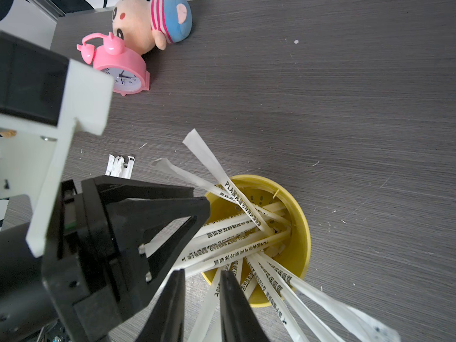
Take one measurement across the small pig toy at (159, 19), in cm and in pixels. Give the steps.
True span ≈ 15.7 cm
Edges: (112, 24), (191, 17)
Span in the image = √((191 − 112)² + (24 − 17)²) = 79 px
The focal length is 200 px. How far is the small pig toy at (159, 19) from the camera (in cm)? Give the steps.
Distance from the camera = focal length × true span ÷ span in the image = 200 × 15.7 ÷ 79 = 39.7 cm
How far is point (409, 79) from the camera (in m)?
0.292
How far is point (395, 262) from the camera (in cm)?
26.7
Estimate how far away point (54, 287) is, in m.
0.086
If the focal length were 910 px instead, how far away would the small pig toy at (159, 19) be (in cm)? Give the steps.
Distance from the camera = focal length × true span ÷ span in the image = 910 × 15.7 ÷ 79 = 180.8 cm
